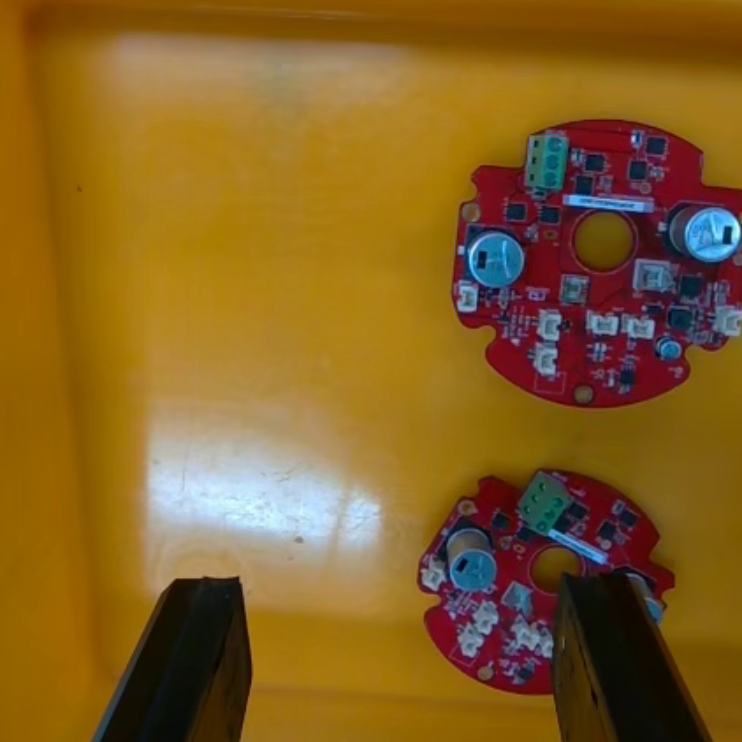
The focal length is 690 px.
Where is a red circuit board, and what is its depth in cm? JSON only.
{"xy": [642, 176], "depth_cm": 21.4}
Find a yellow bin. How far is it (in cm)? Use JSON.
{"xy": [254, 60], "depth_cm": 21.4}
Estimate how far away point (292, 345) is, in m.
0.241
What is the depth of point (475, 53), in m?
0.210
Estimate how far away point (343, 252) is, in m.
0.230
